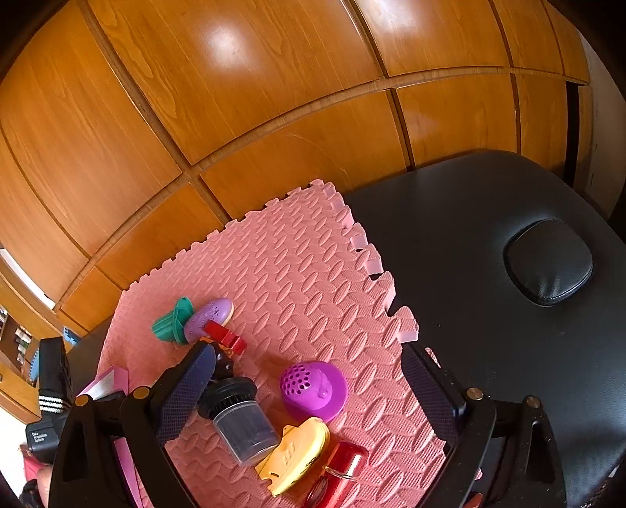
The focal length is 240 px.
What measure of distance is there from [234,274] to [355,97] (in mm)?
359

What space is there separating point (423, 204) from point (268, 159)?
0.27 meters

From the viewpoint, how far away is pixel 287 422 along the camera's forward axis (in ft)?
0.58

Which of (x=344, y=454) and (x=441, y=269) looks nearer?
(x=344, y=454)

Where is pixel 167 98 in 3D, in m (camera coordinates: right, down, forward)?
(-0.232, -0.288, 0.269)

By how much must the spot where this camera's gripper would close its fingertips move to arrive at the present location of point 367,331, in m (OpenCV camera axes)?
(0.052, 0.016, 0.078)

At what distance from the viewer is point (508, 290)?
189mm

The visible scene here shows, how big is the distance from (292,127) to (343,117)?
91 millimetres

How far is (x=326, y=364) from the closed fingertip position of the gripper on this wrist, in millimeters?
76

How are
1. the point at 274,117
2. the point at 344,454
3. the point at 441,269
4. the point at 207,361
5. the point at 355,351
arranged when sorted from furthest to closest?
the point at 274,117, the point at 441,269, the point at 355,351, the point at 344,454, the point at 207,361

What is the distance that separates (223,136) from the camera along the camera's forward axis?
1.125ft

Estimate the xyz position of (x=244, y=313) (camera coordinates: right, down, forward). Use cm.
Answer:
(-7.7, 5.0, 28.1)

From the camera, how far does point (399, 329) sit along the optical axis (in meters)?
0.20

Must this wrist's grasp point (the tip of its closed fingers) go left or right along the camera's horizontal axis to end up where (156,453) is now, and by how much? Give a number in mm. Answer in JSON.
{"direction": "left", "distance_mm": 41}

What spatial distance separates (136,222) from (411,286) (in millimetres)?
517

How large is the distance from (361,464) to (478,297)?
7.26 inches

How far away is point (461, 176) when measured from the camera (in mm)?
317

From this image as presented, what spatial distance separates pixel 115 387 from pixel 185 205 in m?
0.35

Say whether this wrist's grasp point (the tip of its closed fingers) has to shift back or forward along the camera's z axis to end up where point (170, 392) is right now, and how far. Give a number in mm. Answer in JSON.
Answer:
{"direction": "back", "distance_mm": 61}

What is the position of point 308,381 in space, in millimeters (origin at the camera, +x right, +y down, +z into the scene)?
(1, 77, 158)

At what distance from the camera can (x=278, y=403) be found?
0.19 m

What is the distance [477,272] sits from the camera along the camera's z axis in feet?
0.69

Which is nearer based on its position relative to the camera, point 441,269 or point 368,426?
point 368,426

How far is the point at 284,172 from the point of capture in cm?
41.2

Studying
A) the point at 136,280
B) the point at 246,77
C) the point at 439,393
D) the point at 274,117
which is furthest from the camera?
the point at 136,280

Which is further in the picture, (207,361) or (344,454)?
(344,454)

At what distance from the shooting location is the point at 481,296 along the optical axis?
0.20 m
